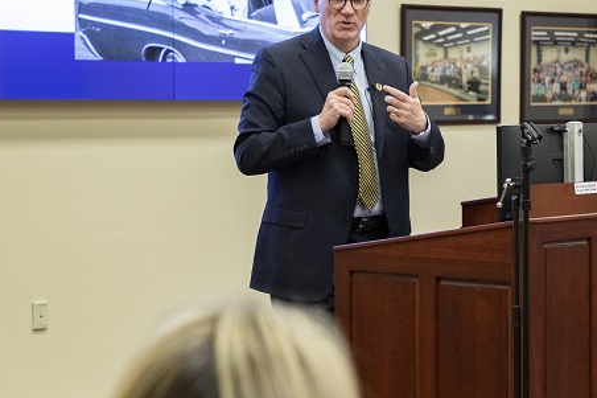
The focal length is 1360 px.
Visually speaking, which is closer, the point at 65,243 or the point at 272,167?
the point at 272,167

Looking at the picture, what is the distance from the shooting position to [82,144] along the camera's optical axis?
5.86 metres

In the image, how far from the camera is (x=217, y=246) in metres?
6.30

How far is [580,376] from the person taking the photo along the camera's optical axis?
10.9 ft

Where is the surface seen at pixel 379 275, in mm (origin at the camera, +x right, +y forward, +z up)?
(214, 3568, -202)

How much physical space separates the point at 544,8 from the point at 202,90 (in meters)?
2.26

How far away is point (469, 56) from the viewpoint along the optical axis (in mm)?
7093

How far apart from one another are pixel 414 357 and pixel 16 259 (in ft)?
8.65

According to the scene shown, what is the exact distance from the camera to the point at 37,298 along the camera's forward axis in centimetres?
575

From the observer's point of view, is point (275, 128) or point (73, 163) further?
point (73, 163)

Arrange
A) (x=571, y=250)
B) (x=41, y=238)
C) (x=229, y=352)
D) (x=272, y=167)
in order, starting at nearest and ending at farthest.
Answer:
(x=229, y=352) < (x=571, y=250) < (x=272, y=167) < (x=41, y=238)

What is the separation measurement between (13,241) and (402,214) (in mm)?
2182

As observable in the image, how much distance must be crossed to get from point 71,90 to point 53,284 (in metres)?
0.82

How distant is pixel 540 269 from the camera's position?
128 inches

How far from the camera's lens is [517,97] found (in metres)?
7.31

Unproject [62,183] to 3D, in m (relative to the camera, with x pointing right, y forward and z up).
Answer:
(-0.99, 5.81, 0.07)

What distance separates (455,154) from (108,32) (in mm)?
2125

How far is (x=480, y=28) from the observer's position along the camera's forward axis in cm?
712

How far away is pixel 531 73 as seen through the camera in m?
7.33

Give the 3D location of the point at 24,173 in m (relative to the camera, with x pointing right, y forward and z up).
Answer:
(-1.13, 5.70, 0.10)

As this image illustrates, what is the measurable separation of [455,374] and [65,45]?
111 inches

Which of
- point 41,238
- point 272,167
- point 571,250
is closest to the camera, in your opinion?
point 571,250

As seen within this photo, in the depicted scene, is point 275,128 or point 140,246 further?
point 140,246
